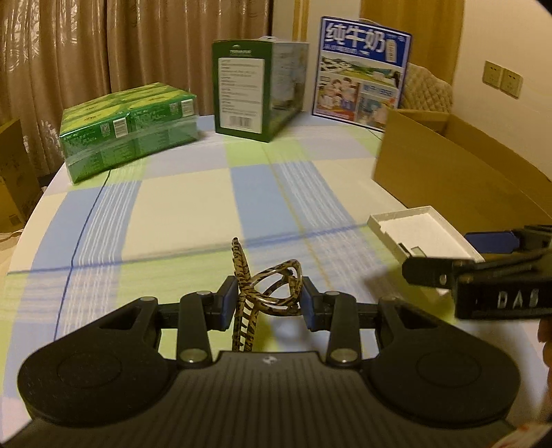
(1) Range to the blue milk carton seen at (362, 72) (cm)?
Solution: 53.2 centimeters
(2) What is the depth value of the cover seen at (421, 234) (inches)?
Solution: 7.6 inches
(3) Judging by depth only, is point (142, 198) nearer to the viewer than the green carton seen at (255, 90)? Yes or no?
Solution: yes
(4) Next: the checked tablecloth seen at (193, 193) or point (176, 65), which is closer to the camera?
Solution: the checked tablecloth seen at (193, 193)
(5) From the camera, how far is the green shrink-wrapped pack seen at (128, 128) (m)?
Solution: 0.377 meters
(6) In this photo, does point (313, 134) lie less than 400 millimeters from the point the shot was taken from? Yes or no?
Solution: no
